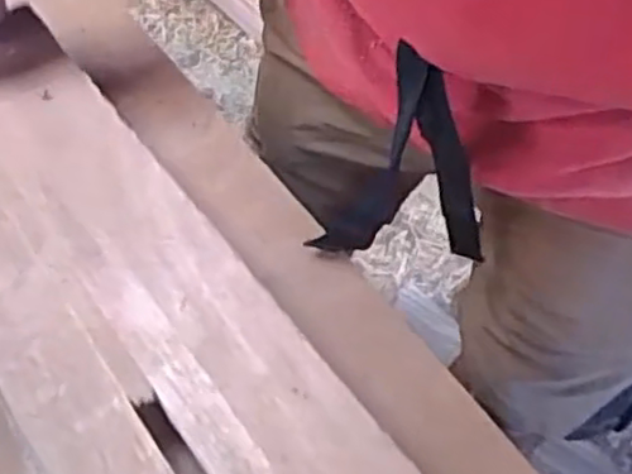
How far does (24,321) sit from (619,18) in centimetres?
31.4

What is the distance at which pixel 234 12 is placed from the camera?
157.4cm

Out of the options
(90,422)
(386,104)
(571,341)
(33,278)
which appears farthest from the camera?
(571,341)

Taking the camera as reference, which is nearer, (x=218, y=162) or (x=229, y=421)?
(x=229, y=421)

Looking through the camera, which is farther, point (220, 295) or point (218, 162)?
point (218, 162)

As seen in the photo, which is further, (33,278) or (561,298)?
(561,298)

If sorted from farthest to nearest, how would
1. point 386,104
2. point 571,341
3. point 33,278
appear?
point 571,341 → point 386,104 → point 33,278

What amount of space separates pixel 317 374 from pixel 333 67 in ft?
0.736

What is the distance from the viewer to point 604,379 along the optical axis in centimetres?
66.5

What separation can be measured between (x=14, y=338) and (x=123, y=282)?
0.067 meters

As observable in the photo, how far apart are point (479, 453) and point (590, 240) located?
15.4 centimetres

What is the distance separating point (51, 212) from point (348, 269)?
7.56 inches

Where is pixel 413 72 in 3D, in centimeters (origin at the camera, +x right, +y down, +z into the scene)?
(5.0, -8.7, 45.2)

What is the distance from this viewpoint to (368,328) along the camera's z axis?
527 millimetres

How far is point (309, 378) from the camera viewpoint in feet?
1.408

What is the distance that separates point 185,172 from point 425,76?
0.610 ft

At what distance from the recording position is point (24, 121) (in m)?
0.504

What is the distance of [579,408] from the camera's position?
2.262 ft

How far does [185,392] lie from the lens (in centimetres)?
41.6

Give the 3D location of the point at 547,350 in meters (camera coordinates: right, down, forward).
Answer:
(0.164, 0.083, 0.641)

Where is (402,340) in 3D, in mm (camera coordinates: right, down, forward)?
(50, 63, 524)

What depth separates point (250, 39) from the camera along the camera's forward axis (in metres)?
1.552

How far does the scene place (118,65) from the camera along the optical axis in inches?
23.41
